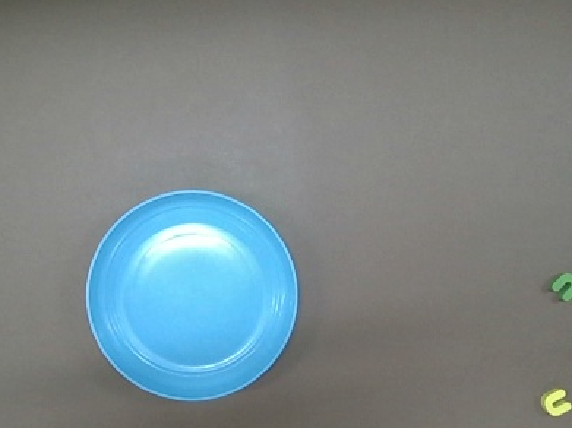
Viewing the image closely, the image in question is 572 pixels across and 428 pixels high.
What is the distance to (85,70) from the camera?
53.9cm

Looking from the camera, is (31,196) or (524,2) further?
(524,2)

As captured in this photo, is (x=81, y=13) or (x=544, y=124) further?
(x=544, y=124)

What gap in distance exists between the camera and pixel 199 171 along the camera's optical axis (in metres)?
0.548

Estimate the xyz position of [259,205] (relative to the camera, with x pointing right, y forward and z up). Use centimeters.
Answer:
(-2.7, 55.4, 0.8)

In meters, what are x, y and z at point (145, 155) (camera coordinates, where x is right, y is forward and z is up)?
(-0.136, 0.542, 0.056)

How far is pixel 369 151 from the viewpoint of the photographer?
1.873ft

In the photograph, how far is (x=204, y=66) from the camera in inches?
21.81

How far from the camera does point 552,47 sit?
60.0 cm

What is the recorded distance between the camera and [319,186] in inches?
22.15

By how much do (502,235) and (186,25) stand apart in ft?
1.220

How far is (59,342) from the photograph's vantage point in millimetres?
521

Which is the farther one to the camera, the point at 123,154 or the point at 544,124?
the point at 544,124

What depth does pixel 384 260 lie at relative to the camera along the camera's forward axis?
0.567 metres

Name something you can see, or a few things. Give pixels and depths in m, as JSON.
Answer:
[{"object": "blue plate", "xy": [193, 295], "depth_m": 0.536}]

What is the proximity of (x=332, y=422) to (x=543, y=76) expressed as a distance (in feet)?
1.313

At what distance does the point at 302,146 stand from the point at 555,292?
0.954ft

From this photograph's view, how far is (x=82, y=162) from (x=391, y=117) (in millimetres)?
303
